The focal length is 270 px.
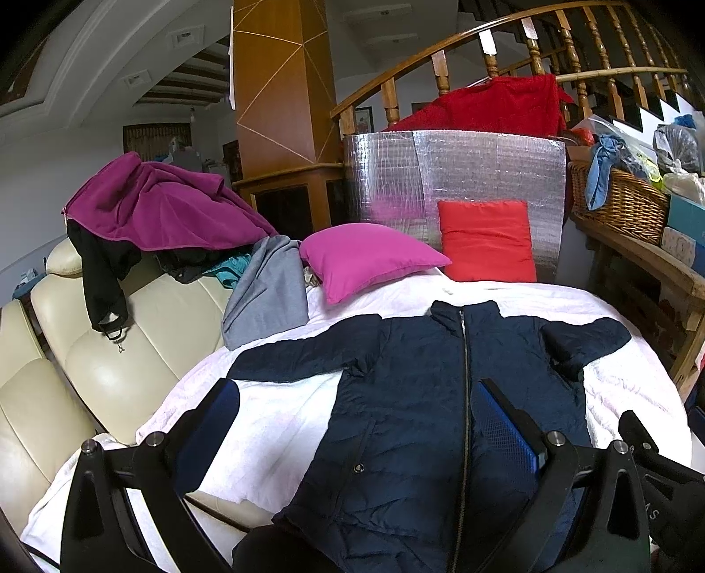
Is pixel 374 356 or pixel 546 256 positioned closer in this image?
pixel 374 356

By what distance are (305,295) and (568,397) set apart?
0.76 meters

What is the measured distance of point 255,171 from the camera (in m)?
1.08

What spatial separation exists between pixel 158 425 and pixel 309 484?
14.89 inches

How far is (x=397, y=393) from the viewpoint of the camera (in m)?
0.47

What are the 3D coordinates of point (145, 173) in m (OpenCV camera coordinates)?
(-0.596, -0.337, 0.566)

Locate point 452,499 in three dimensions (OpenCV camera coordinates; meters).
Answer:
(0.139, 0.290, 0.269)

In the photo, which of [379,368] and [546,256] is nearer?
[379,368]

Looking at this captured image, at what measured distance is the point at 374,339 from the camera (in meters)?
0.56

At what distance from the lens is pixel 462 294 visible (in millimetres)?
830

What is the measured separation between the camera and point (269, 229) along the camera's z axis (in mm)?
1030

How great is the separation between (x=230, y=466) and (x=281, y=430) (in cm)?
12.0

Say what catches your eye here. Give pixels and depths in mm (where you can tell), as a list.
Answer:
- long navy quilted jacket (424, 406): 434 mm
- red pillow (487, 240): 986 mm
- cream sofa (110, 362)
- magenta pillow (367, 260): 761 mm
- pale pink bed cover (274, 419): 456 mm

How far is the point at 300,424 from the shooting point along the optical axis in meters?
0.44

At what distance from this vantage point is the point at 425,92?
9.763ft

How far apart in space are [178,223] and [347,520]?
2.452 ft

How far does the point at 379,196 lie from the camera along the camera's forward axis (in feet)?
3.95

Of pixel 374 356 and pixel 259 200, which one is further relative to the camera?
pixel 259 200
